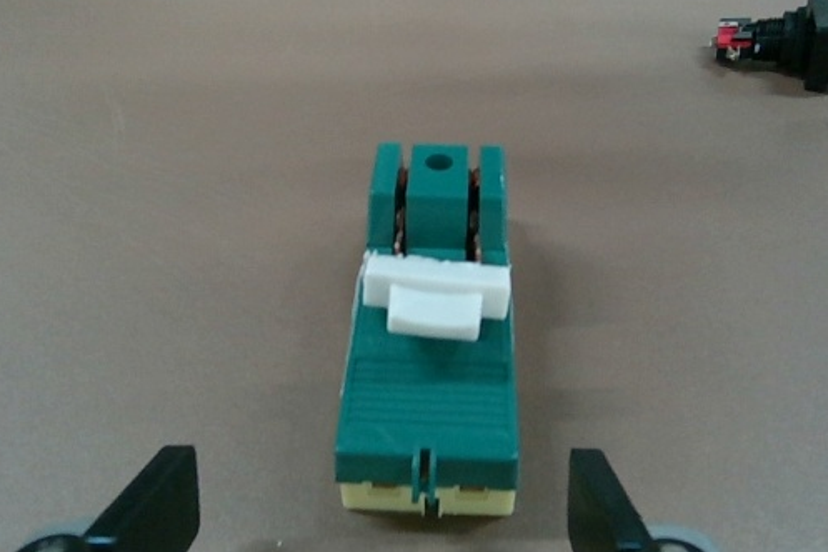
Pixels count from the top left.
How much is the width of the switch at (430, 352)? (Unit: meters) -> About 0.043 m, judging by the image.
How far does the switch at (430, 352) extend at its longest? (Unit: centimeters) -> I'd put the switch at (430, 352) at 10.7 cm.
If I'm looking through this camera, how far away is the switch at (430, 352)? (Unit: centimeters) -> It's 16.4 cm away.
